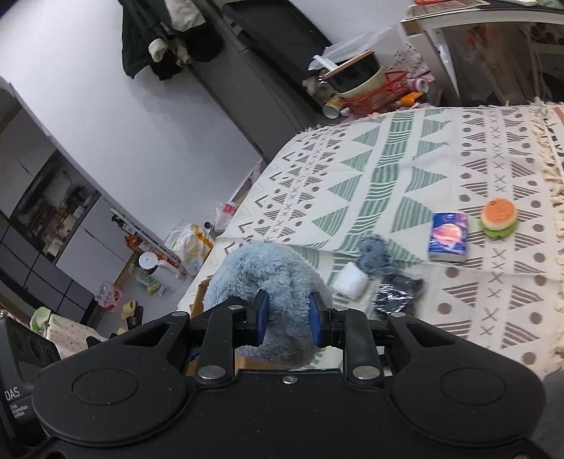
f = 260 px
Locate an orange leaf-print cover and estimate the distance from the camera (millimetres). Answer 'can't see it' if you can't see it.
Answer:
can't see it
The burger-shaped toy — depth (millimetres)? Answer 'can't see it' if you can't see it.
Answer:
About 252 mm.
